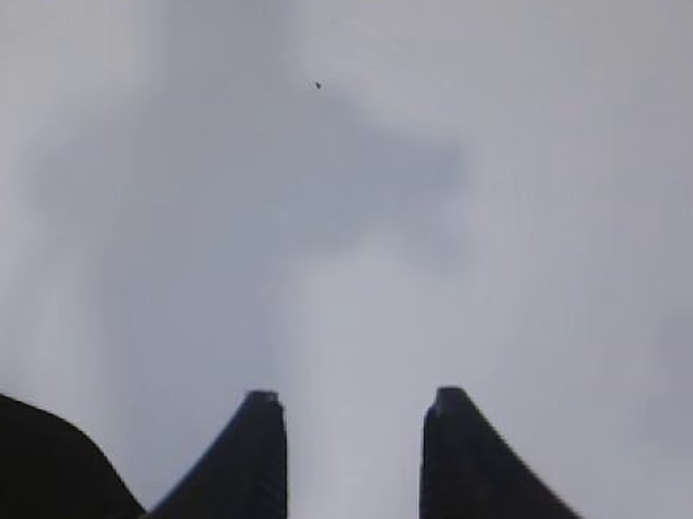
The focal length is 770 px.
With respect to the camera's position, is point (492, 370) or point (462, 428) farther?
point (492, 370)

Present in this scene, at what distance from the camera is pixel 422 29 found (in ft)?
1.035

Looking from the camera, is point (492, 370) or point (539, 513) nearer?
point (539, 513)

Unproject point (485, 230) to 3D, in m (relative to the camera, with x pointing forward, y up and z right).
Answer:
(0.313, 0.012, 0.057)

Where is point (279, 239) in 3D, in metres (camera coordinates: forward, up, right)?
(0.308, 0.008, -0.027)

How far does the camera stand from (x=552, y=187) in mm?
316

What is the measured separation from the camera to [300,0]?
313mm

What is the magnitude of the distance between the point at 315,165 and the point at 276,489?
219 millimetres

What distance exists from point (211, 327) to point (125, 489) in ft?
0.228

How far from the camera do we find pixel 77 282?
0.993 ft

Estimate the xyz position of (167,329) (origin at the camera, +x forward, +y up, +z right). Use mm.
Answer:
(304, -27, -70)

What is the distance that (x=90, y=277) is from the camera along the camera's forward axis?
0.303 metres

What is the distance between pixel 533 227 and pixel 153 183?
15.4cm

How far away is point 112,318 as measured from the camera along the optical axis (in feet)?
0.994

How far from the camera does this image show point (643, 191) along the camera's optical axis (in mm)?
318

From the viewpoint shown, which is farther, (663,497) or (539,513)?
(663,497)

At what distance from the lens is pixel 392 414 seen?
0.307 meters

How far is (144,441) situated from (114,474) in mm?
16

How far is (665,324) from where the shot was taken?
0.316m

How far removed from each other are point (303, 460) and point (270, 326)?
0.177ft

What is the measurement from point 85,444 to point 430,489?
0.737 ft
